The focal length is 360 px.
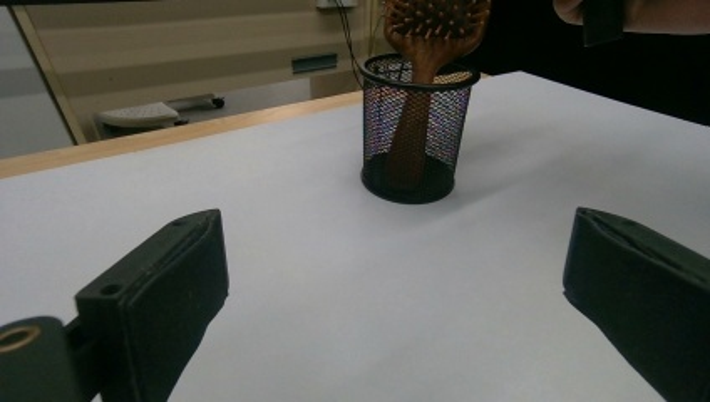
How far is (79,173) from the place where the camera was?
12.82 inches

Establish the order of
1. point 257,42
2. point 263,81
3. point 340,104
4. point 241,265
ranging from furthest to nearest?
point 263,81, point 257,42, point 340,104, point 241,265

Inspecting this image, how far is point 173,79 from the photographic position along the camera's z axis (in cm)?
126.7

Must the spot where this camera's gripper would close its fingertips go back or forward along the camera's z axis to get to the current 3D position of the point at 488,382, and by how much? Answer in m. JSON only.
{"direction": "forward", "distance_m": 0.061}

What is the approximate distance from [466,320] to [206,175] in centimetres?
24.9

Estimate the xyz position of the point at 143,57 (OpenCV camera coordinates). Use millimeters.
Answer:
(-698, -471, 1184)

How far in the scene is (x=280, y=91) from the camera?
2.249 metres

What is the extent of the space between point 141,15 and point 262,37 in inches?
15.45

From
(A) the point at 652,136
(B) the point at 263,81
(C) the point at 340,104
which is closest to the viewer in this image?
(A) the point at 652,136

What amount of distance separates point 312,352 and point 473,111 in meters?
0.383

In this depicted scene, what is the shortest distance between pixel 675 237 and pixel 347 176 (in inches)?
10.11

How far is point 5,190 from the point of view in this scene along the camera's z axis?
0.300 metres

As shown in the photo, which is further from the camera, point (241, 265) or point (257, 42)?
point (257, 42)

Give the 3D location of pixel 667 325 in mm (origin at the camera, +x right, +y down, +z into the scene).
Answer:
(57, 23, 66)

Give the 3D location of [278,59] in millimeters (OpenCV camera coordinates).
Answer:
(-303, -558, 1427)

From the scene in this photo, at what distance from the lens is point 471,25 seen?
26.9 centimetres

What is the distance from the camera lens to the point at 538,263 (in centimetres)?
24.2

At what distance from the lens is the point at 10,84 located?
1.021m

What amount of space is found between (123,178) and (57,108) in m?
1.098

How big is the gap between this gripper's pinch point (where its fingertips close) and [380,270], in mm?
127

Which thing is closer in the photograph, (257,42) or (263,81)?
(257,42)

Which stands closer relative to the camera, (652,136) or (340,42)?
(652,136)

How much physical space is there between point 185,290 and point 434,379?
0.144m

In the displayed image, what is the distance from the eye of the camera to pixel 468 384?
6.85 inches

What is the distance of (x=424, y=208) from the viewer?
0.292 metres

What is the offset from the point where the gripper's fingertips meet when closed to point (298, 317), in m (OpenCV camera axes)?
(-0.041, 0.058, 0.090)

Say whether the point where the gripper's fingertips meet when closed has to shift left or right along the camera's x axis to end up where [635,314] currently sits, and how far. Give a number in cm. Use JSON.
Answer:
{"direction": "right", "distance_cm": 4.6}
